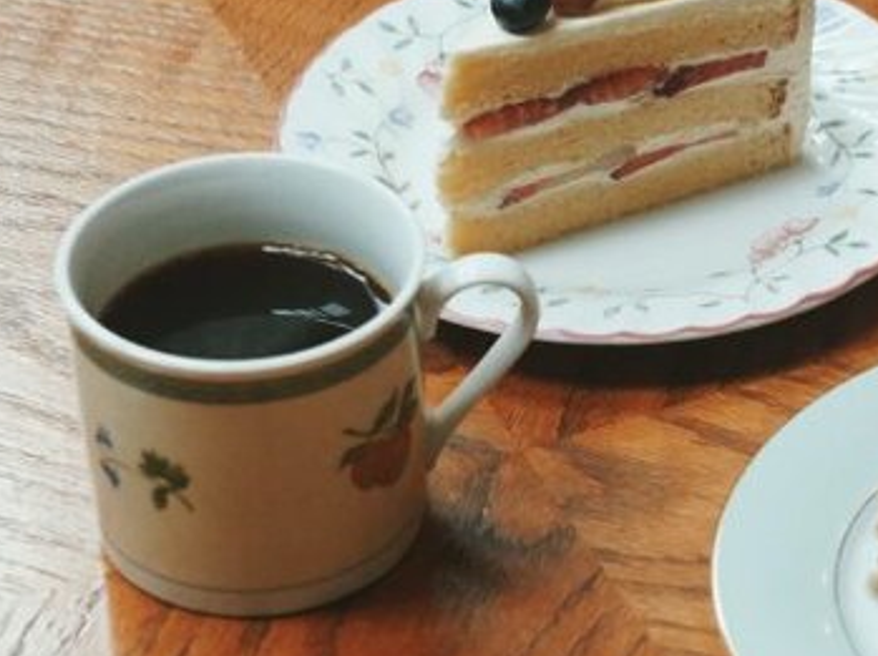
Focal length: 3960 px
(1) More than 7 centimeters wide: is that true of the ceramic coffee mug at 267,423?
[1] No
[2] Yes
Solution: 2
